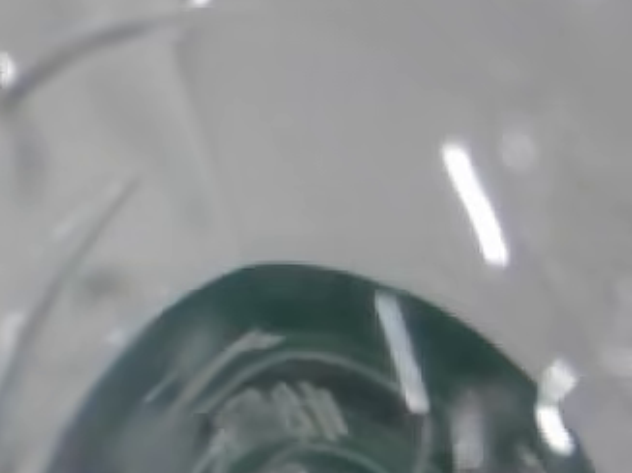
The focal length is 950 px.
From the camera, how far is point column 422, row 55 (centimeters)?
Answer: 36.3
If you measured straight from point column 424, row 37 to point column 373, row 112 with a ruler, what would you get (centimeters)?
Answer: 3.4
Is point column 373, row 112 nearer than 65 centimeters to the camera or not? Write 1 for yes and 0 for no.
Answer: 1
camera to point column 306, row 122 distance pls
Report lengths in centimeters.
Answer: 35.1
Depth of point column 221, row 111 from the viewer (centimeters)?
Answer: 34.6
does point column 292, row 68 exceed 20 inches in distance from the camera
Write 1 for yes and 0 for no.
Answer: 0
